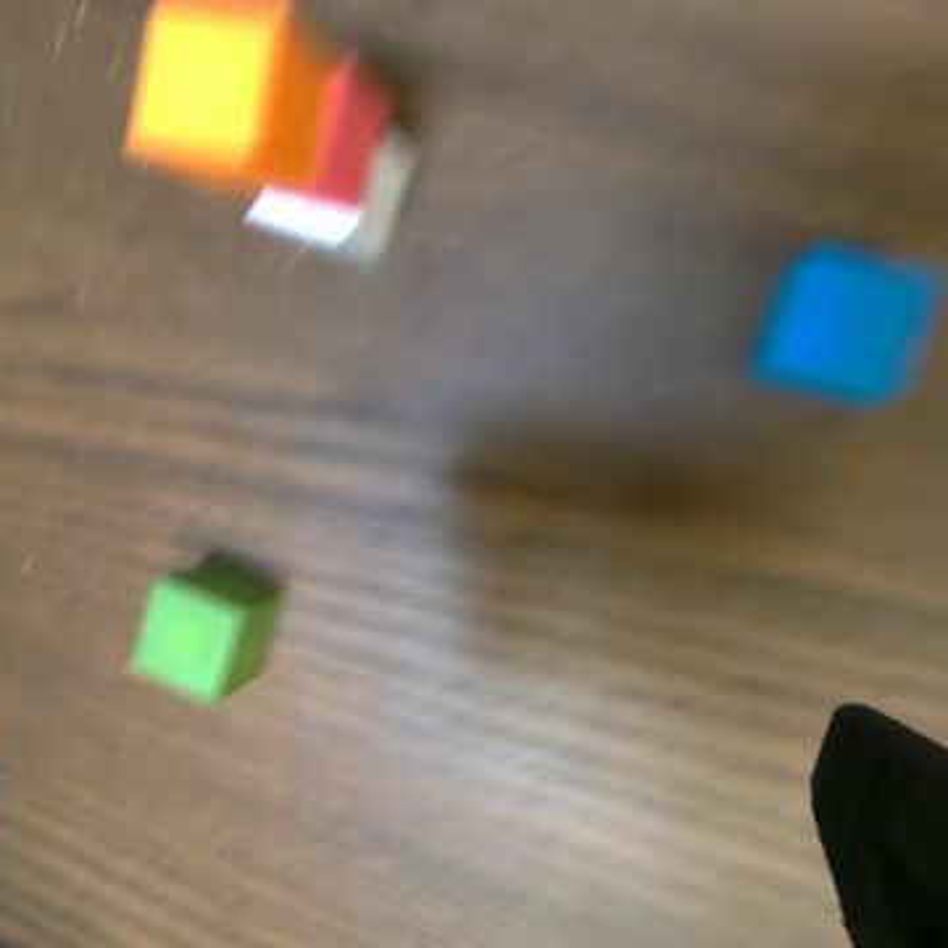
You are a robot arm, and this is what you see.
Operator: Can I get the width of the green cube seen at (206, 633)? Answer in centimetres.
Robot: 3.8 centimetres.
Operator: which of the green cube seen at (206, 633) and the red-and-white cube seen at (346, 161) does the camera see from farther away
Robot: The green cube.
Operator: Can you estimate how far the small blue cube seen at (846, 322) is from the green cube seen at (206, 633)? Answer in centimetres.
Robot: 17.2 centimetres.
